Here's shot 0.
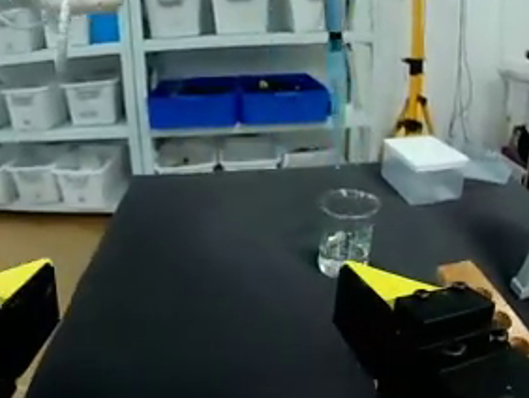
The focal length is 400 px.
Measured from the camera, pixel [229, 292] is 1.4 feet away.
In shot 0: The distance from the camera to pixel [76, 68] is 6.8 feet.
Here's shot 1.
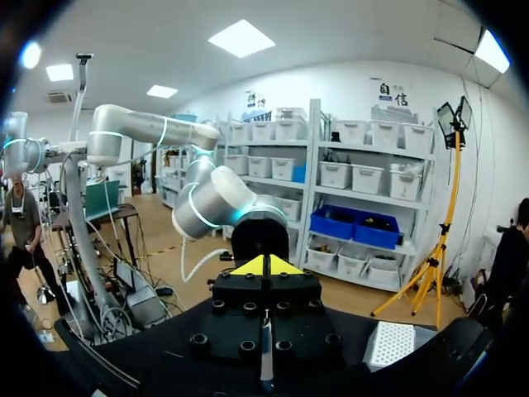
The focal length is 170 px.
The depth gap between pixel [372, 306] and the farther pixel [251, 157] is 2.9 feet.
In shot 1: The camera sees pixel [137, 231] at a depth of 7.2 feet.
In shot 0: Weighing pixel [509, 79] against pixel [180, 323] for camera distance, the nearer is pixel [180, 323].
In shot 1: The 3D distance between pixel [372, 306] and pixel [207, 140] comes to 5.8 feet.
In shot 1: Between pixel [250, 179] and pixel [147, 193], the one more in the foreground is pixel [250, 179].
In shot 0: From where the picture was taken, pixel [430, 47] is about 7.5 feet away.
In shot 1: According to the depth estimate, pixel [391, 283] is 4.1 feet from the camera.
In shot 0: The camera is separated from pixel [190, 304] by 1.3 feet.
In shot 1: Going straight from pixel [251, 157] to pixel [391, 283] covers 6.8 feet.
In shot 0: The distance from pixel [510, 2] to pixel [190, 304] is 9.8 feet.
